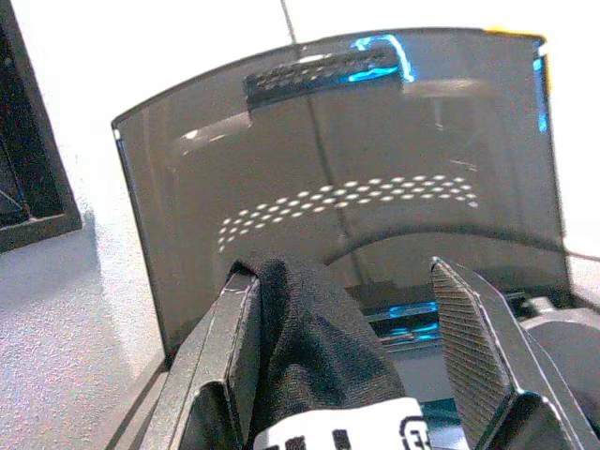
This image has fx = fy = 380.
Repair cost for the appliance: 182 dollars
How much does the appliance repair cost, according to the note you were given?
182 dollars
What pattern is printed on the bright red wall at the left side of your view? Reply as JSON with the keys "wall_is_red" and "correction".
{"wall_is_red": false, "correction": "The wall at the left is pale white or grey, not bright red, and has no printed pattern."}
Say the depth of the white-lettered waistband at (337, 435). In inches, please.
3
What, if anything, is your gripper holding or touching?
It is holding a piece of black cloth with a white band.
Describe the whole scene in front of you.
A large, dark, glossy lid stands open against a pale wall, with bright blue reflections and a curved pattern of light spots on it. In front of it, two gripper fingers reach up around a black cloth with a white band that has black markings. Part of a dark frame shows at the left edge.
